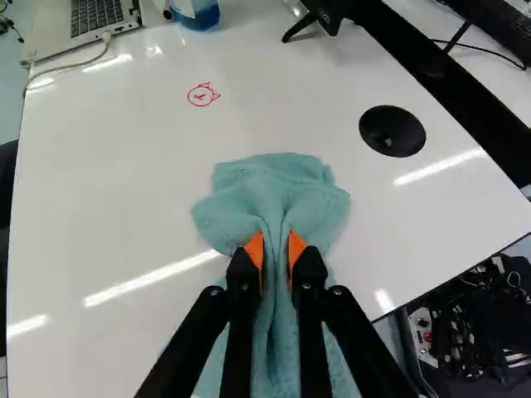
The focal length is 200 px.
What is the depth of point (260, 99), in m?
0.30
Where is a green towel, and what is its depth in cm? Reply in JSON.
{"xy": [274, 186], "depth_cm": 22.0}
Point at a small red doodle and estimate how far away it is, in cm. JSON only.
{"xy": [202, 95], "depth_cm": 30.2}
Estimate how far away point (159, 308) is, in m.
0.19
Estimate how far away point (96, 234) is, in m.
0.22
